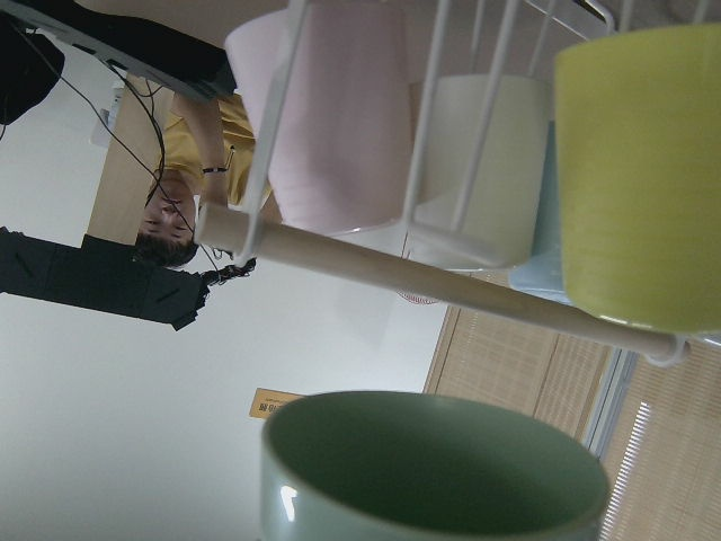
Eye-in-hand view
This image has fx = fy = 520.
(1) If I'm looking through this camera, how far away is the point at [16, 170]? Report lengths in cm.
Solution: About 203.3 centimeters.
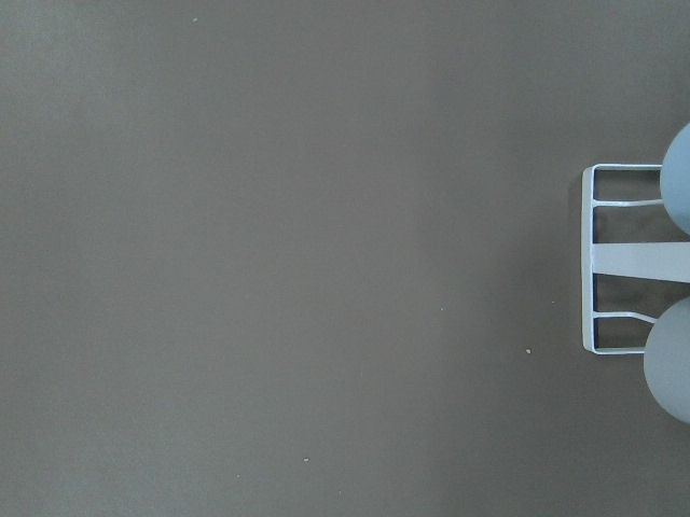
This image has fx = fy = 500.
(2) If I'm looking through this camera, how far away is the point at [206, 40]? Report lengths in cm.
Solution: About 35.9 centimeters.
